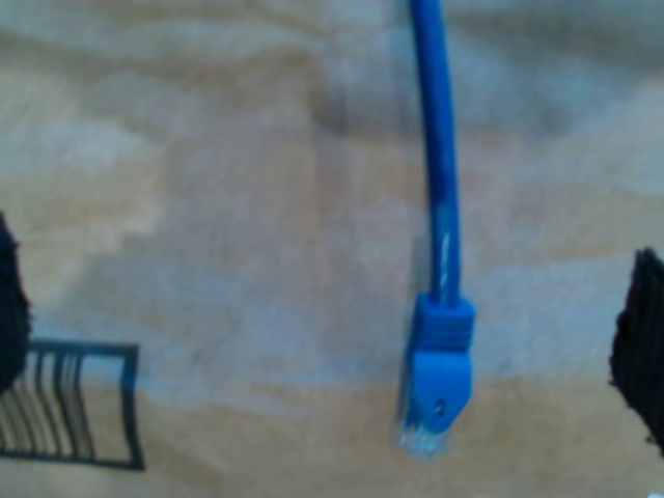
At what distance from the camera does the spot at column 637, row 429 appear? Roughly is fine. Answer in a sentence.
The z-distance from the camera to the spot at column 637, row 429 is 17 centimetres.

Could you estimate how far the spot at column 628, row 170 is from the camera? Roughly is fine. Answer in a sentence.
From the viewpoint of this photo, the spot at column 628, row 170 is 15 centimetres away.

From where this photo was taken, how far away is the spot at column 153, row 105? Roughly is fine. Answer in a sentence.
From the look of it, the spot at column 153, row 105 is 15 centimetres from the camera.

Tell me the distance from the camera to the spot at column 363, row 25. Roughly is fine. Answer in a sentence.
The spot at column 363, row 25 is at a depth of 14 centimetres.

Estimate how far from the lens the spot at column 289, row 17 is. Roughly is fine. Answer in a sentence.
The camera sees the spot at column 289, row 17 at a depth of 14 centimetres.

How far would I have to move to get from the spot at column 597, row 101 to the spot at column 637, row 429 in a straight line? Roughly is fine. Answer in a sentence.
The straight-line distance between the spot at column 597, row 101 and the spot at column 637, row 429 is 9 centimetres.

